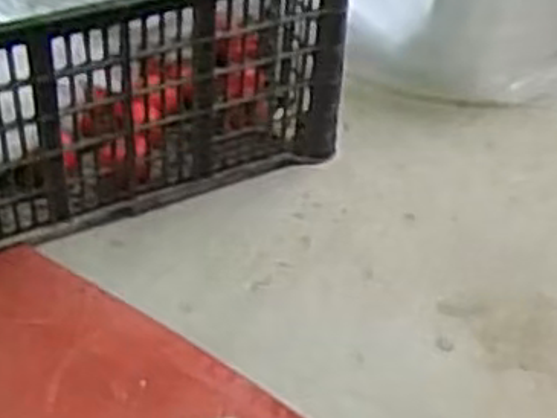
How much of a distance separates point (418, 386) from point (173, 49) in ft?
1.527

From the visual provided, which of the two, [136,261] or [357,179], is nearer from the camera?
[136,261]

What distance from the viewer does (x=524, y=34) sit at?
142.4 cm

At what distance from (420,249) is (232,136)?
0.906ft

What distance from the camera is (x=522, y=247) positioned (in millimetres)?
1220

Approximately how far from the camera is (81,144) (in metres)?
1.165

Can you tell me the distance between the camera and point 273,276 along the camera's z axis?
46.50 inches

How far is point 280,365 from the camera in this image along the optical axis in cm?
105.0

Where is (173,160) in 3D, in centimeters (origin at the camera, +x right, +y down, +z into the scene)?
(-13.1, -6.0, 125.0)

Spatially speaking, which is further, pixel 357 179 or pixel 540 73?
pixel 540 73

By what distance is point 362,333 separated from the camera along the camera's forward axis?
3.641 ft

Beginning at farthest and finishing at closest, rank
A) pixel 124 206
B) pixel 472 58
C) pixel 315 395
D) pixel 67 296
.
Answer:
pixel 472 58
pixel 124 206
pixel 67 296
pixel 315 395

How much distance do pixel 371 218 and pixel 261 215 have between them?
0.459 ft

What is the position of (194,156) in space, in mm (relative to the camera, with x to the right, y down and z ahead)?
(-106, -66, 1261)

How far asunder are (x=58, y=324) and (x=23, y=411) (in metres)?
0.131

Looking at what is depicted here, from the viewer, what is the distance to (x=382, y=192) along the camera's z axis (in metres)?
1.295

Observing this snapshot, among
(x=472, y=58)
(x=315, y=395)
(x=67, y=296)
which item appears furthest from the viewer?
(x=472, y=58)

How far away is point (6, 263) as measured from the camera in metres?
1.187

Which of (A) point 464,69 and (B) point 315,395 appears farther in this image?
(A) point 464,69

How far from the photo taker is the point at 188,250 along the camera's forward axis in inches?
47.30

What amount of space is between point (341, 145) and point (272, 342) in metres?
0.362

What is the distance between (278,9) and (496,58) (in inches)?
15.17

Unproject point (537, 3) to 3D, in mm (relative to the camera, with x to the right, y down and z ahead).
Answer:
(369, -292, 1413)
